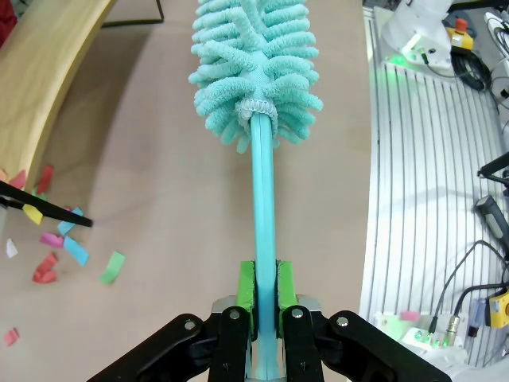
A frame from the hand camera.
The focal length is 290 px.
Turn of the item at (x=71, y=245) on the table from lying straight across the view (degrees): 33
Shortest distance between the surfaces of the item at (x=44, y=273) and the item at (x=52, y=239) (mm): 10
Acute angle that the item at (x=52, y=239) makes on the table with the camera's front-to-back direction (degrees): 87
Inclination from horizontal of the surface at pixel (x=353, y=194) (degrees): 0
